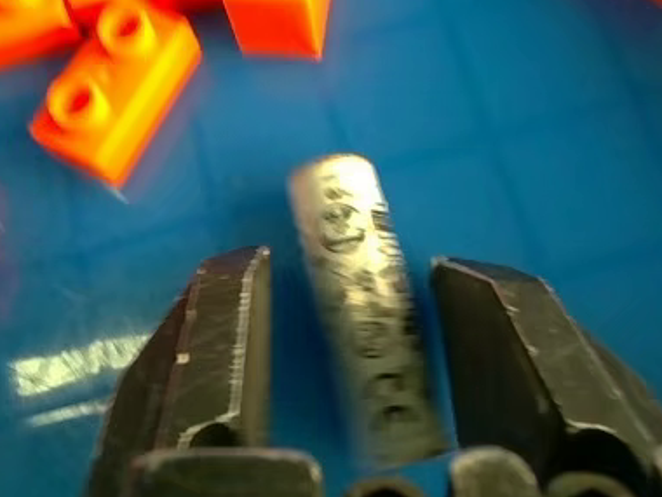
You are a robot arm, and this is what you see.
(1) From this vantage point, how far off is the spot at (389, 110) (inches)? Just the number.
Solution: 4.7
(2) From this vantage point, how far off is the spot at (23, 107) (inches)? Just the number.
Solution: 4.7
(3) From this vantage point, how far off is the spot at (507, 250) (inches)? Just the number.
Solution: 4.4
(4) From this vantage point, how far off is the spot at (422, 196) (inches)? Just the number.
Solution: 4.5
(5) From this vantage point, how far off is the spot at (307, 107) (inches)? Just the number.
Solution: 4.7
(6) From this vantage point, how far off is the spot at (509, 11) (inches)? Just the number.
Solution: 4.8
